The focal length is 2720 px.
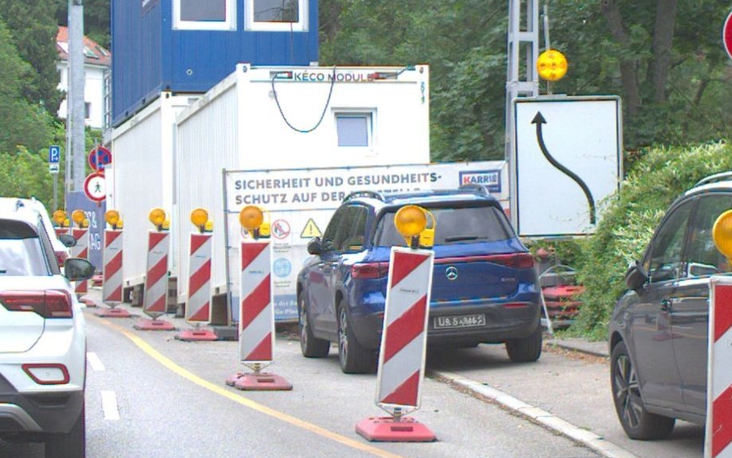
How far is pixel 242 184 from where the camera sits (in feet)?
117

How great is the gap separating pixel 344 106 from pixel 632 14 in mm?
6100

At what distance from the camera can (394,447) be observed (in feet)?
56.9

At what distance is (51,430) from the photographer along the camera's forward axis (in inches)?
571

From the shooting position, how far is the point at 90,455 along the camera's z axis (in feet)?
48.5

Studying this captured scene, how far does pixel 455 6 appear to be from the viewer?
42029 millimetres

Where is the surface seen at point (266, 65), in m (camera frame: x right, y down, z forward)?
(-1.24, -2.03, 34.08)

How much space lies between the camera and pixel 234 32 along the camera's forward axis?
4160cm

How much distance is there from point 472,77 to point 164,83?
5531 millimetres

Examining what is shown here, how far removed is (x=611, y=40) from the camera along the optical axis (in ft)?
131

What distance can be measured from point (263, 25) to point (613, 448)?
82.6ft

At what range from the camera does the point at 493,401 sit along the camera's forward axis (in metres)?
21.2

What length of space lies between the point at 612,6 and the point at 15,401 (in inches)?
1088

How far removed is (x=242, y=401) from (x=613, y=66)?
1860 cm

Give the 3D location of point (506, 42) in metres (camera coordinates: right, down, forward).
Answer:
(2.18, -2.88, 42.50)

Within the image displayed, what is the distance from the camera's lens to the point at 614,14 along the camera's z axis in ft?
135

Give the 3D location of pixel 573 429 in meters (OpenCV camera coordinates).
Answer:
(1.41, 1.36, 18.66)
